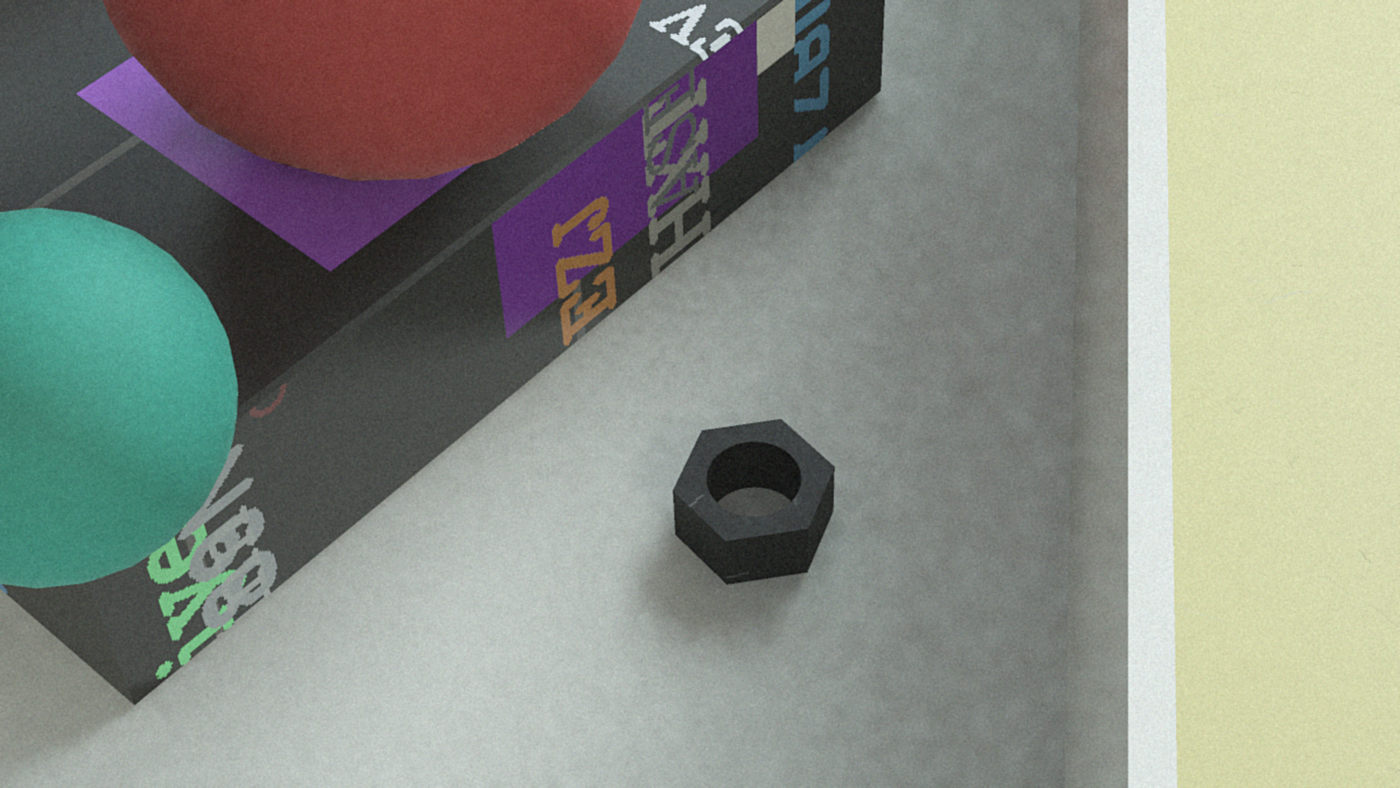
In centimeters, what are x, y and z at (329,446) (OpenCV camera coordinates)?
(-4.9, 0.7, 31.2)

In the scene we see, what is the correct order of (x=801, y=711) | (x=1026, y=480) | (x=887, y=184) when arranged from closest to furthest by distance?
(x=801, y=711)
(x=1026, y=480)
(x=887, y=184)

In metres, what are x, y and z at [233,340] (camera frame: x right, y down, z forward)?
(-0.059, -0.007, 0.301)

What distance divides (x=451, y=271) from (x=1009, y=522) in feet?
0.274

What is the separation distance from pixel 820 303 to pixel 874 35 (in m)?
0.047

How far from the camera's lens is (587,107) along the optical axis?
0.327 m

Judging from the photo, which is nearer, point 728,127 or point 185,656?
point 185,656

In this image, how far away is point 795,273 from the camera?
356 millimetres

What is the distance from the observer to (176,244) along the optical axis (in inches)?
12.30

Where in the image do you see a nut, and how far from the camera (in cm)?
(754, 467), 32.6 cm

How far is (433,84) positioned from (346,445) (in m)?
0.060

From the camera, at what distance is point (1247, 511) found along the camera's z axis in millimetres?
328

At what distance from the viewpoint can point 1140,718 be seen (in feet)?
0.720

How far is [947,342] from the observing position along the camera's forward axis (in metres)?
0.346

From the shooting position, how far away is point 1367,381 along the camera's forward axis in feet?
1.126

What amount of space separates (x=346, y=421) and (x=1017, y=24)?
0.143 m

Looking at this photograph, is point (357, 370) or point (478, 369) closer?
point (357, 370)

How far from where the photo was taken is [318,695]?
309 mm
